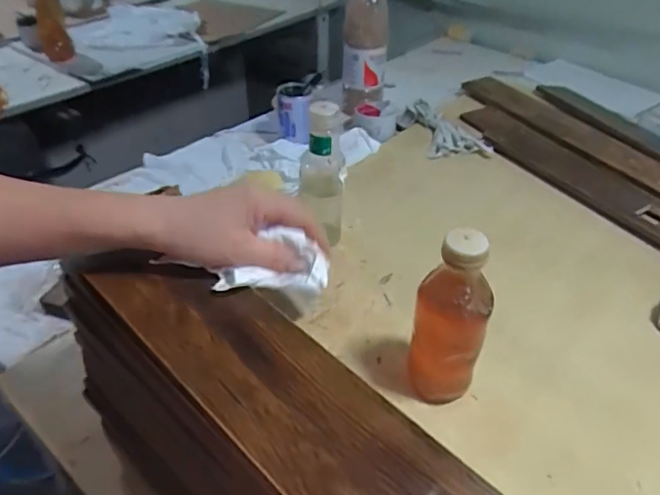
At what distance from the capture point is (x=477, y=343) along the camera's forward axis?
1.651ft

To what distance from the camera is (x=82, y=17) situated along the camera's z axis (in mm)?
1764

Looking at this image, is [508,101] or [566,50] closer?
[508,101]

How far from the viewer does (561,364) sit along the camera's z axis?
60.1 cm

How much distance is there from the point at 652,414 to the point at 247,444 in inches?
18.45

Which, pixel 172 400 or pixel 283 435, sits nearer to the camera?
pixel 283 435

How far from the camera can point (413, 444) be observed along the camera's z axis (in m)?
0.303

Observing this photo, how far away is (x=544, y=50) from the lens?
1287 mm

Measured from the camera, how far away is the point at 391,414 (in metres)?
0.316

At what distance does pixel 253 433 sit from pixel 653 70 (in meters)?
1.305

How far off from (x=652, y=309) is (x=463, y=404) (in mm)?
308

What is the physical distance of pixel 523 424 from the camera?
549mm

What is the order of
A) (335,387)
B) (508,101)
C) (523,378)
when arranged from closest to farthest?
(335,387), (523,378), (508,101)

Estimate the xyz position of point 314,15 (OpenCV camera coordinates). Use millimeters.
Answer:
(-49, -725, 1643)

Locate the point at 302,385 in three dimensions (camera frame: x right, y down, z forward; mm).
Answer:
(-17, 87, 330)

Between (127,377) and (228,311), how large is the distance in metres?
0.105

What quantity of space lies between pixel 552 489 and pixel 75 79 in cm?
128.3

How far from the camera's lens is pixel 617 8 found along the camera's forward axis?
1.162 m

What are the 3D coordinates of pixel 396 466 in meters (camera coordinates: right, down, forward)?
(0.037, 0.121, 0.290)

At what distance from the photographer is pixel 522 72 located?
1.223 meters

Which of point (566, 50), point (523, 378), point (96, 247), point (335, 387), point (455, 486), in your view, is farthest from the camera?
point (566, 50)

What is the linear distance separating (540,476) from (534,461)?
0.014 m
